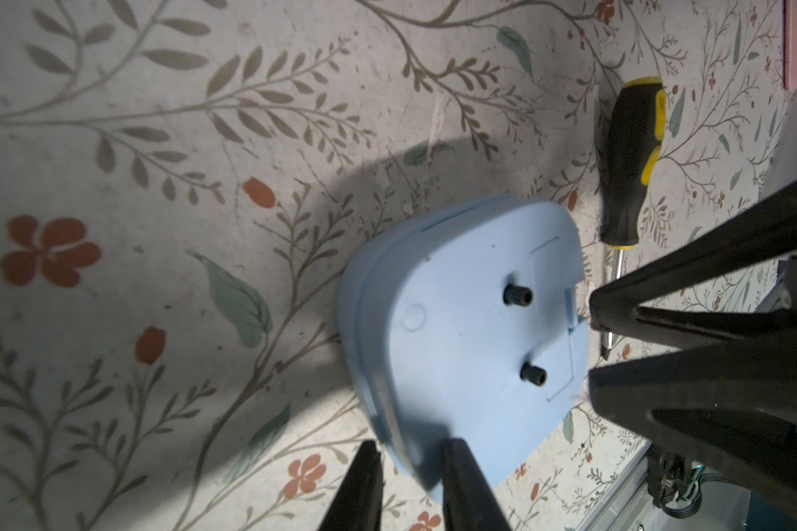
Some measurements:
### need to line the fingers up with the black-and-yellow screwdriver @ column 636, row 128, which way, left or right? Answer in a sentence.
That's right.

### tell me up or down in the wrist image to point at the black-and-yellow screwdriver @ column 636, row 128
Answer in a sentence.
The answer is up.

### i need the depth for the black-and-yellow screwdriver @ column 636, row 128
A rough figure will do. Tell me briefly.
Approximately 158 mm.

